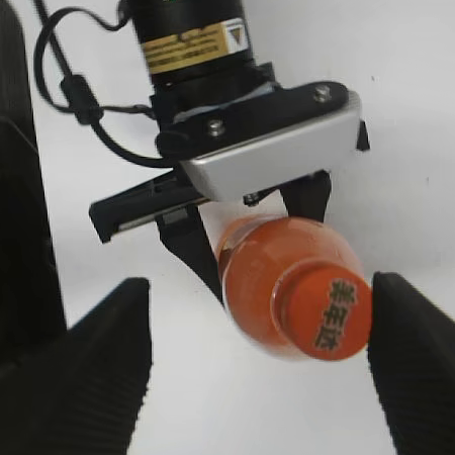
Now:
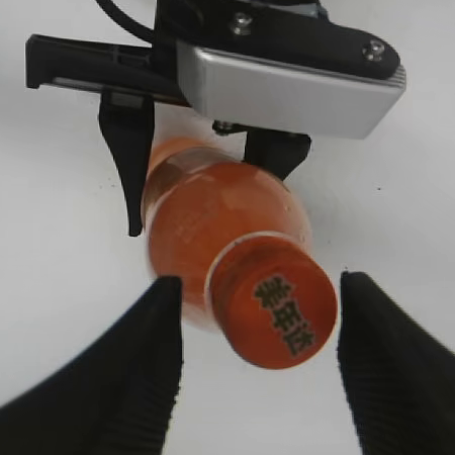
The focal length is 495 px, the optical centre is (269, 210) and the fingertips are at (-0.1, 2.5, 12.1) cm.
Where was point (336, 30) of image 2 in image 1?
[290, 93]
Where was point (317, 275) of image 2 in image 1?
[351, 279]
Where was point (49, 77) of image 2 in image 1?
[114, 228]
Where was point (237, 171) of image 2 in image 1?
[270, 228]
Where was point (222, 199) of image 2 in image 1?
[265, 254]
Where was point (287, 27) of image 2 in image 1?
[252, 110]
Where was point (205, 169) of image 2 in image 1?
[246, 237]
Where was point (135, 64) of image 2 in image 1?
[169, 186]
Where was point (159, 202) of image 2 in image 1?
[224, 278]
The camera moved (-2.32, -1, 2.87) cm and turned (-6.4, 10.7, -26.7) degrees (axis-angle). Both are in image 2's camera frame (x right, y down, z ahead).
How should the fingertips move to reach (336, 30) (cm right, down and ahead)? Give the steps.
Match in image 1: (290, 93)
Lens distortion: small
With the camera's turn undone = (290, 93) rotated by (6.4, -10.7, 26.7) degrees = (265, 36)
Shift in x = 265 − 336 = -71 px
Pixels from centre = 265 − 269 = -4 px
Depth = (focal length × move right − pixels from centre × move ahead) ÷ shift = (495 × (-2.32) − (-4) × 2.87) ÷ (-71) = (-1148.4 − (-11.48)) ÷ (-71) = -1136.92 ÷ (-71) = 16.0 cm
Right of the camera = (x − centre x) × depth ÷ focal length = (336 − 269) × 16.0 ÷ 495 = 2.2 cm
Down from the camera = (y − centre y) × depth ÷ focal length = (30 − 210) × 16.0 ÷ 495 = -5.8 cm
Offset = (right, down, depth) − fingertips = (2.2, -5.8, 16.0) − (-0.1, 2.5, 12.1) = (2.3, -8.3, 3.9) cm
Is that point where the fingertips would close? no
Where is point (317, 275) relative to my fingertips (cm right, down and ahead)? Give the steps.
Match in image 1: (351, 279)
Lens distortion: small
With the camera's turn undone = (351, 279) rotated by (6.4, -10.7, 26.7) degrees = (234, 233)
Shift in x = 234 − 317 = -83 px
Pixels from centre = 234 − 269 = -35 px
Depth = (focal length × move right − pixels from centre × move ahead) ÷ shift = (495 × (-2.32) − (-35) × 2.87) ÷ (-83) = (-1148.4 − (-100.45)) ÷ (-83) = -1047.95 ÷ (-83) = 12.6 cm
Right of the camera = (x − centre x) × depth ÷ focal length = (317 − 269) × 12.6 ÷ 495 = 1.2 cm
Down from the camera = (y − centre y) × depth ÷ focal length = (275 − 210) × 12.6 ÷ 495 = 1.7 cm
Offset = (right, down, depth) − fingertips = (1.2, 1.7, 12.6) − (-0.1, 2.5, 12.1) = (1.3, -0.8, 0.5) cm
Is that point where the fingertips would close? maybe
